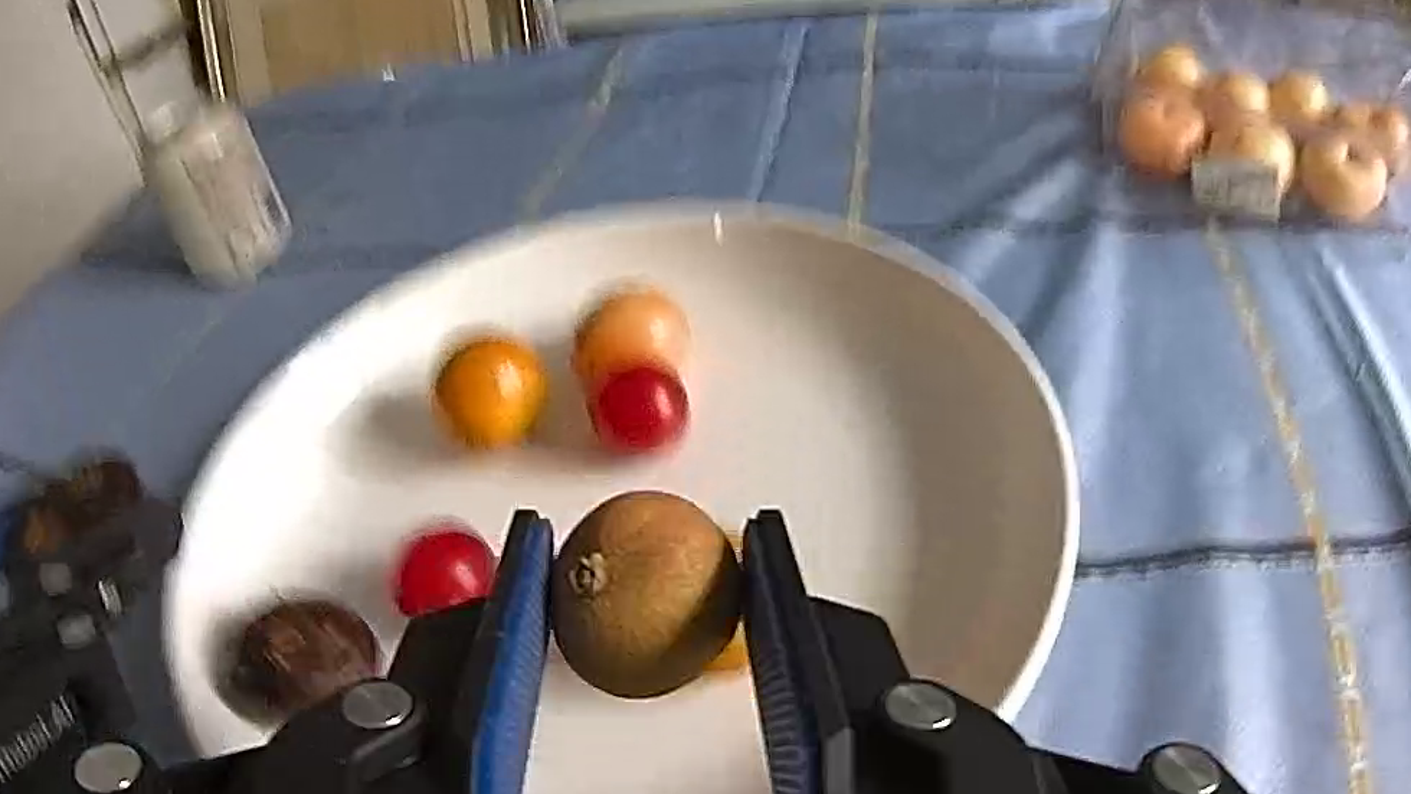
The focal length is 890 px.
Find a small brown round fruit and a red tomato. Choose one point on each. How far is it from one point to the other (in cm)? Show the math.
Small brown round fruit: pixel (644, 578), depth: about 10.9 cm
Red tomato: pixel (644, 402), depth: about 25.7 cm
Difference in the image plane: about 0.9 cm
Depth difference = 25.7 - 10.9 = 14.8 cm
Straight-line distance = sqrt(difference in the image plane^2 + depth difference^2) = sqrt(0.9^2 + 14.8^2) = 14.8 cm
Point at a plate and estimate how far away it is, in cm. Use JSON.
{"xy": [860, 395], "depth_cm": 27.2}
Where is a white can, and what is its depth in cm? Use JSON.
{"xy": [205, 167], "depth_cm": 40.4}
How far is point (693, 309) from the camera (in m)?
0.314
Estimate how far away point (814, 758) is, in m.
0.069
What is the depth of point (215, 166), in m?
0.406
